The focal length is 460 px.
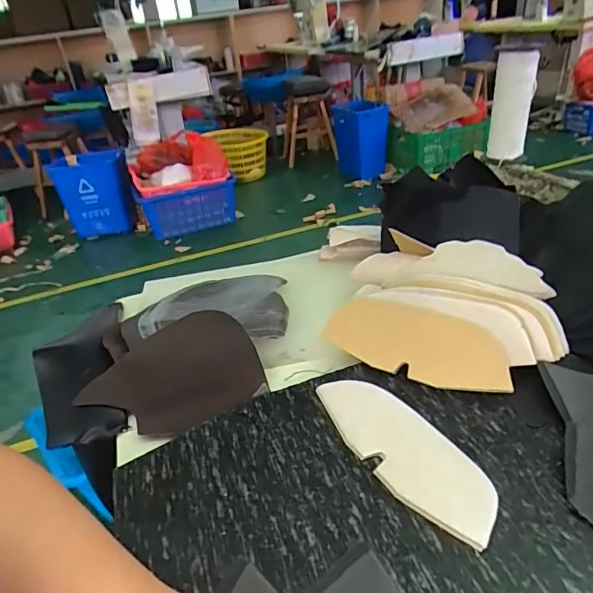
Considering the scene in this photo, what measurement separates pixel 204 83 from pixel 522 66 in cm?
227.9

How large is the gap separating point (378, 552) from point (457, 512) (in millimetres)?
57

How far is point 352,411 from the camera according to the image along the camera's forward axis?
0.38 m

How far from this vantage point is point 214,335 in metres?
0.47

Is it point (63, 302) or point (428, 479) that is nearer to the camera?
point (428, 479)

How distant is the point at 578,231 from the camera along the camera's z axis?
44.4 centimetres

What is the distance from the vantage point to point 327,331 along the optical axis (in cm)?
46.1

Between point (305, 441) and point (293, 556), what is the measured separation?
9.0cm

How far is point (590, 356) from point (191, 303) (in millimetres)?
392

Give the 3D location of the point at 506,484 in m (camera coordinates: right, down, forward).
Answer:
(0.142, 0.127, 0.313)

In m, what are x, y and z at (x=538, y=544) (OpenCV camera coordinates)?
(0.145, 0.149, 0.278)

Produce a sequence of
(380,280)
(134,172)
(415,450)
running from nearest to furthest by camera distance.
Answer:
(415,450)
(380,280)
(134,172)

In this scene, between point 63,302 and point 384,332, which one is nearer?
point 384,332

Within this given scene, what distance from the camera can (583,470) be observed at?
0.30 m

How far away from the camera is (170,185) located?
2.66m

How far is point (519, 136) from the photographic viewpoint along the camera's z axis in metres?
0.64

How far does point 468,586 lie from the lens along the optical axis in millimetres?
262

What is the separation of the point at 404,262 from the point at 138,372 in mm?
297

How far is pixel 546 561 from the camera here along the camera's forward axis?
10.59 inches

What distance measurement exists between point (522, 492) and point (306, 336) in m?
0.23

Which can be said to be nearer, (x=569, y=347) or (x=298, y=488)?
(x=298, y=488)

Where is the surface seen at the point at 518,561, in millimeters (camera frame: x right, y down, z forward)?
(129, 154, 270)

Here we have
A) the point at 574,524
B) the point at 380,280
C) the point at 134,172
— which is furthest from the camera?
the point at 134,172
